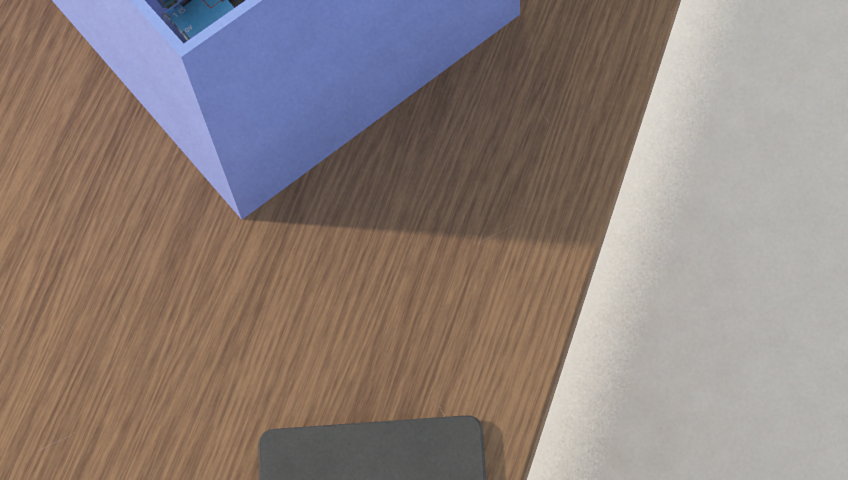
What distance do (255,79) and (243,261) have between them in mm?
163

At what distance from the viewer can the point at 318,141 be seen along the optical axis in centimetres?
111.2

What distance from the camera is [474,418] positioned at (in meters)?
1.040

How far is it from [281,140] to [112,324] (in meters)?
0.174

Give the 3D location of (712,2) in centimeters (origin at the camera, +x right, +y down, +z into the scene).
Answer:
(39.8, -32.8, 217.9)

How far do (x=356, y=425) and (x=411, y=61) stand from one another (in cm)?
26.3

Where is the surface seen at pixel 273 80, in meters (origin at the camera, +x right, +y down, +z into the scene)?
(-0.096, -0.102, 1.010)

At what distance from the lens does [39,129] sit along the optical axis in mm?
1161

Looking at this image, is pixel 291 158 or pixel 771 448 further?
pixel 771 448

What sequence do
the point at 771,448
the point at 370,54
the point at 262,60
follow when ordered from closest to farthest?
the point at 262,60 < the point at 370,54 < the point at 771,448

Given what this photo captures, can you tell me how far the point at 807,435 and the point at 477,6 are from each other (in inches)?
38.70

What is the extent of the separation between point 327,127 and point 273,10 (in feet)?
0.549

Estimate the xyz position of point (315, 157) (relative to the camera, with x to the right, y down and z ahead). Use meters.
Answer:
(-0.077, -0.059, 1.127)

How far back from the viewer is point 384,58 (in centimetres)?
108.8

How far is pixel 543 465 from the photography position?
1916 mm

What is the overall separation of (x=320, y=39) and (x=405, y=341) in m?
0.214

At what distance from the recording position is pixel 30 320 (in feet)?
3.599

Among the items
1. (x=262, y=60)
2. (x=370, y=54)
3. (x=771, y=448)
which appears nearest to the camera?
(x=262, y=60)

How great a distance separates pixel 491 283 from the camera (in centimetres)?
108.9

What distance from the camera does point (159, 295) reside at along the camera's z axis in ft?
3.607

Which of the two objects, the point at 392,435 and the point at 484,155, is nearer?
the point at 392,435

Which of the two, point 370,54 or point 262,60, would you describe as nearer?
point 262,60

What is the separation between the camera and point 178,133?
3.642 feet
